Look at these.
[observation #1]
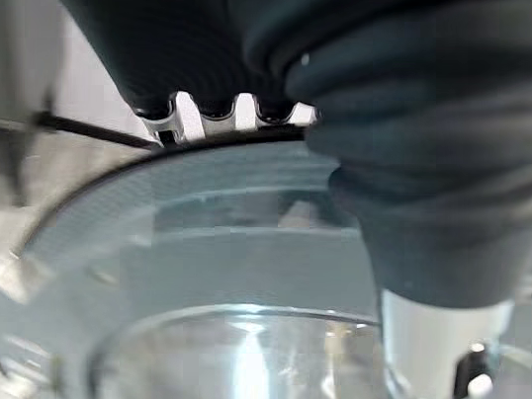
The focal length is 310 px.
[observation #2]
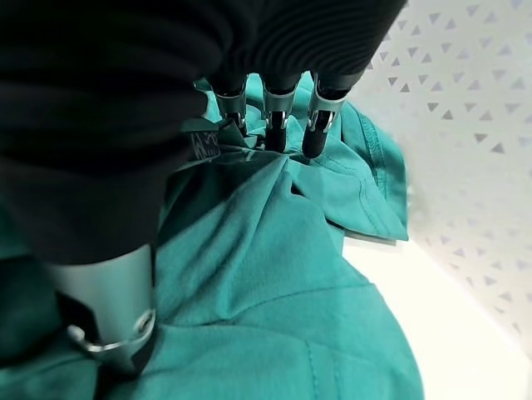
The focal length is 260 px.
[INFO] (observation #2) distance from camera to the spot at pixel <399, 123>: 18.7 centimetres
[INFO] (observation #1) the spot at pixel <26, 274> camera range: 14.7 centimetres
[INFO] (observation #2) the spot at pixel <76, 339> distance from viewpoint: 6.7 centimetres
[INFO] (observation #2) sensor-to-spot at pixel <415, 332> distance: 15.6 centimetres
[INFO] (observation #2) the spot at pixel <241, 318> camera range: 11.1 centimetres
